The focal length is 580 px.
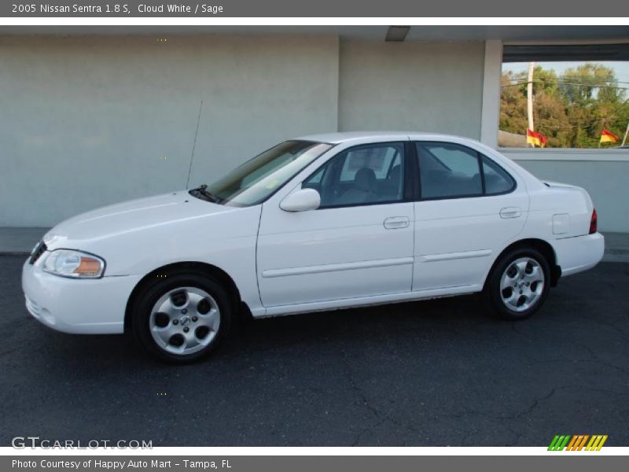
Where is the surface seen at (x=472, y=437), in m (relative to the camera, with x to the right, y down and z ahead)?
(0.89, 1.13, 3.24)

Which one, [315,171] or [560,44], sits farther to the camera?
[560,44]

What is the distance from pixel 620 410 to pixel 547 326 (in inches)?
59.7

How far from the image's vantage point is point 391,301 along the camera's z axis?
15.2 ft

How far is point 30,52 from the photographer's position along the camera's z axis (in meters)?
8.92

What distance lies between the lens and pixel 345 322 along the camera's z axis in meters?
5.14

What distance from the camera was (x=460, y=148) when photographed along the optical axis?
16.2ft

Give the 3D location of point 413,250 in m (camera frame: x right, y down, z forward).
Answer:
(0.79, 0.12, 4.56)

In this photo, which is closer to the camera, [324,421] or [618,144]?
[324,421]

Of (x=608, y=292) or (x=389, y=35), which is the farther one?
(x=389, y=35)

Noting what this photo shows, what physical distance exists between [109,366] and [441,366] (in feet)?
7.92

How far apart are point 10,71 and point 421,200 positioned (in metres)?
7.42

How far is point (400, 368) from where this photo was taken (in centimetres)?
415

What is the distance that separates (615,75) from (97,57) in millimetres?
8225

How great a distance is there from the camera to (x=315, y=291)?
436 cm

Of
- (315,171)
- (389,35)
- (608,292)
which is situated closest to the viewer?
(315,171)

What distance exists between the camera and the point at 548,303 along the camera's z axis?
5.75 metres

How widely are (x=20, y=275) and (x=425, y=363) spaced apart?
4884mm

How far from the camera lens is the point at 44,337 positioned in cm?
471

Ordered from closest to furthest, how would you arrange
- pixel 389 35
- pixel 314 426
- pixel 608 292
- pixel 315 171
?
pixel 314 426 < pixel 315 171 < pixel 608 292 < pixel 389 35

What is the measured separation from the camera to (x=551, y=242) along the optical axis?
505 cm

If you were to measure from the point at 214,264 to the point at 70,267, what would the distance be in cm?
95

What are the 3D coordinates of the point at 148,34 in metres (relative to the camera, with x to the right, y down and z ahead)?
(-2.49, -3.03, 8.65)
